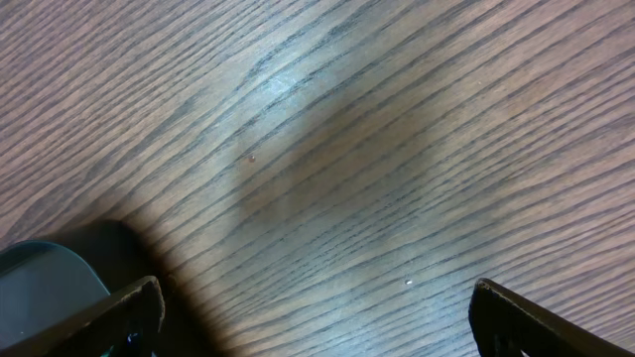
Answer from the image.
depth reading for the spot at (339, 50) (m): 0.154
the spot at (210, 280) depth estimate (m): 0.186
the spot at (128, 74) camera range (m): 0.161
